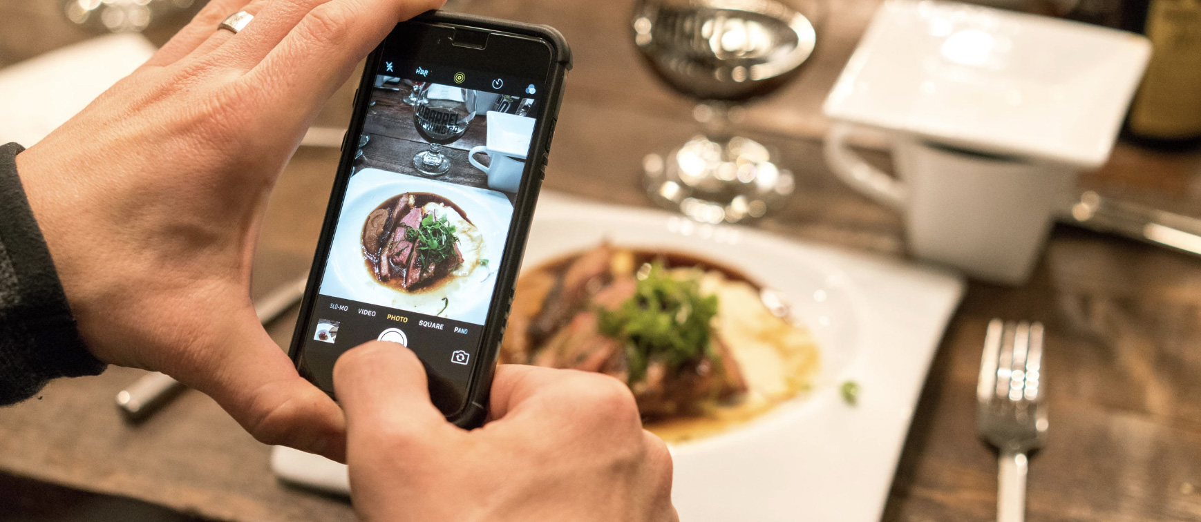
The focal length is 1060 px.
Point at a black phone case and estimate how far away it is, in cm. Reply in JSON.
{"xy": [519, 213], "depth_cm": 36.0}
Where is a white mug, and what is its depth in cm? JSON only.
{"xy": [960, 203], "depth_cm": 54.7}
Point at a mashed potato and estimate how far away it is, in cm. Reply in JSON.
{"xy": [754, 353], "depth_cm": 54.5}
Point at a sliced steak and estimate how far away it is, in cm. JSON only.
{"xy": [571, 292], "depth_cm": 55.6}
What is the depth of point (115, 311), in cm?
33.6
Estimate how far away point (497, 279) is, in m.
0.358
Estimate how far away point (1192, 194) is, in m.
0.627
